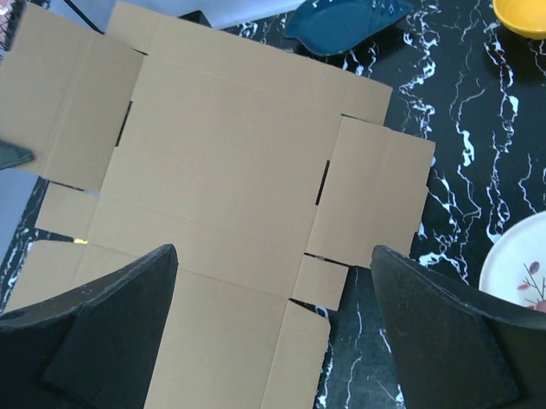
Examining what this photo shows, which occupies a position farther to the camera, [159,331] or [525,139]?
[525,139]

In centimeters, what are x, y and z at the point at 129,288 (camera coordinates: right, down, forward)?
(-4.3, 2.5, 10.1)

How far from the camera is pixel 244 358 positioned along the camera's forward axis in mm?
393

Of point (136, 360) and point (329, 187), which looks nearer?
point (136, 360)

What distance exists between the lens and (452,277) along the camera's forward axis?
0.387 m

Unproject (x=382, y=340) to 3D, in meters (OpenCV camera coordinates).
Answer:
(0.127, 0.159, 0.390)

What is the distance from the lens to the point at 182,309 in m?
0.398

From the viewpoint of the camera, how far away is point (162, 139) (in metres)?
0.413

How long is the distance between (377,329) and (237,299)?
0.170m

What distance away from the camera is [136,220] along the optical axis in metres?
0.405

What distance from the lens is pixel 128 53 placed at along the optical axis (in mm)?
410

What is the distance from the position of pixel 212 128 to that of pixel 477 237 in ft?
1.121

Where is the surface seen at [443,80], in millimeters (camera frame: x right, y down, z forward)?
(247, -179, 484)

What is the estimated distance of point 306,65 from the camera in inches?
16.99

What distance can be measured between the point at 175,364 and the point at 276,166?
263 mm

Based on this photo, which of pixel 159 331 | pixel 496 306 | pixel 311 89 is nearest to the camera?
pixel 496 306

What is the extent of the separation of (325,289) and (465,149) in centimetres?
25.7

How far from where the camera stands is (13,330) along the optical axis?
2.30 inches

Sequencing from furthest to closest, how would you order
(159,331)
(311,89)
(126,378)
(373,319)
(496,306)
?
(311,89) → (373,319) → (159,331) → (126,378) → (496,306)

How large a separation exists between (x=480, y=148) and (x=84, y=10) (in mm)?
792

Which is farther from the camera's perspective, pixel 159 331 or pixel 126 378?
pixel 159 331

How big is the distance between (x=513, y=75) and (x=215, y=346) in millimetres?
519

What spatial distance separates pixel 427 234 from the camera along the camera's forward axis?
16.33 inches
